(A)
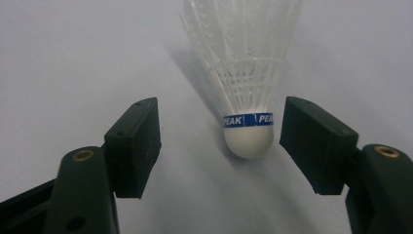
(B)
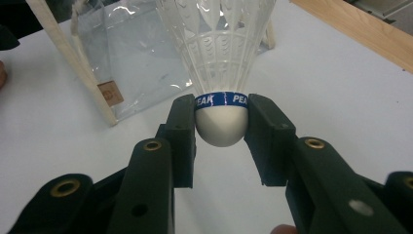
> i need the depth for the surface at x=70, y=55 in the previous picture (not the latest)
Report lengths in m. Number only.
0.146
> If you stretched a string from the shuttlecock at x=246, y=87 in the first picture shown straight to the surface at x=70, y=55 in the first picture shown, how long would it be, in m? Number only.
0.125
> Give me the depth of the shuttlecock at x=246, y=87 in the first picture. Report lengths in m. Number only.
0.100
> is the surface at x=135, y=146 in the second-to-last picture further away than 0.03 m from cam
yes
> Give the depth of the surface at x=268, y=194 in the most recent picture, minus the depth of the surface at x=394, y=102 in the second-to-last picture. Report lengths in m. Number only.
0.078
